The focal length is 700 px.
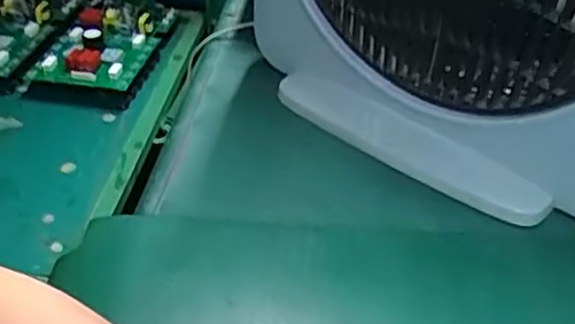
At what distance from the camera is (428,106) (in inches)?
22.19

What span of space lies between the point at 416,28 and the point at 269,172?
6.34 inches

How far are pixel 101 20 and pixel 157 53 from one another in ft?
0.258

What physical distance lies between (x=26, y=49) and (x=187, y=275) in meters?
0.493

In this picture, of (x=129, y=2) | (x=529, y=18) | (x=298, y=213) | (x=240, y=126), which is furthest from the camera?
(x=129, y=2)

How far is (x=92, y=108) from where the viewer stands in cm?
80.9

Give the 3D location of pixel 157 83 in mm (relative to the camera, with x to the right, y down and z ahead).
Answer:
(-150, -91, 817)

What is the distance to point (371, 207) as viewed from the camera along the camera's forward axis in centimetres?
53.2

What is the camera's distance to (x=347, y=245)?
498mm

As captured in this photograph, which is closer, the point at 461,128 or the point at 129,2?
the point at 461,128

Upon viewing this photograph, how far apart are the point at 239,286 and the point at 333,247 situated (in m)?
0.074

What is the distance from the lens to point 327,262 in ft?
1.591

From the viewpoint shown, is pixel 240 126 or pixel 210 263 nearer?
pixel 210 263

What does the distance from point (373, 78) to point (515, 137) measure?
12.7cm

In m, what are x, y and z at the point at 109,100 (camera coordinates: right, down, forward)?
(-0.204, -0.070, 0.808)

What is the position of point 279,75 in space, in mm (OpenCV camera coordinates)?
(-7, -82, 662)

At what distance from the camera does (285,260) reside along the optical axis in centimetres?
48.5

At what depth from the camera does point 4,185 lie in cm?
71.0

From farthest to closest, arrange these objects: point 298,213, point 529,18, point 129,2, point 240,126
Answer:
1. point 129,2
2. point 240,126
3. point 298,213
4. point 529,18

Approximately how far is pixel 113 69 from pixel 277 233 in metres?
0.395

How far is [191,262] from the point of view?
48.1 centimetres

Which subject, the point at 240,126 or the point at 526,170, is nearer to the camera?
the point at 526,170

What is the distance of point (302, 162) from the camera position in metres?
0.572
